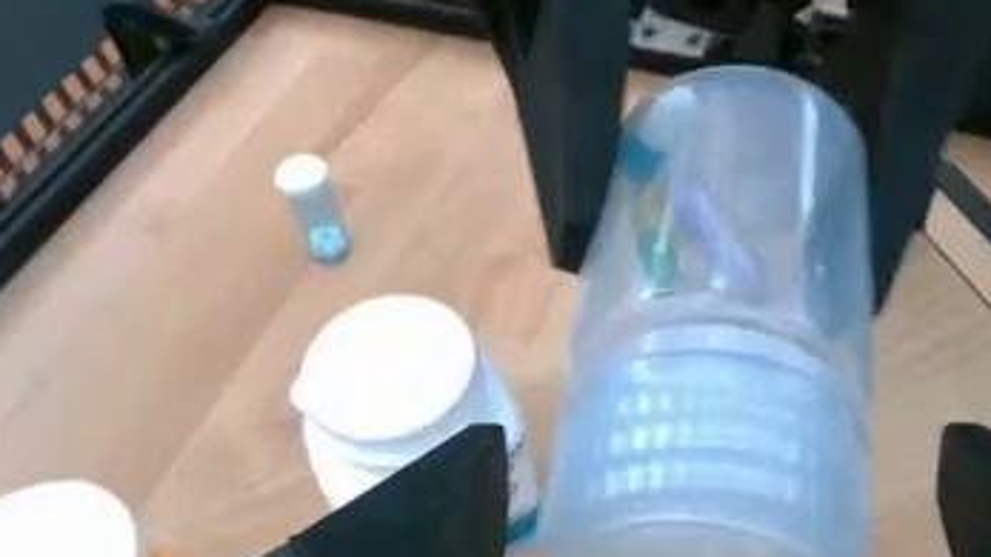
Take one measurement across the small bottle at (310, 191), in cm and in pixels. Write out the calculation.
Physical size ≈ 6.5 cm
Edges: (292, 155), (343, 258)
Size in the image = √((343 - 292)² + (258 - 155)²) = 115 px
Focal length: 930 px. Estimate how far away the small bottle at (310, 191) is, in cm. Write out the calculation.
Depth = focal length × physical size / size in the image = 930 × 6.5 / 115 = 52.6 cm
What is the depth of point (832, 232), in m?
0.110
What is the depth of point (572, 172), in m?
0.125
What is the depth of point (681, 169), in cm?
11.4
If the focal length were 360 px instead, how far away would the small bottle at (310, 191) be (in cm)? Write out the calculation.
Depth = focal length × physical size / size in the image = 360 × 6.5 / 115 = 20.3 cm
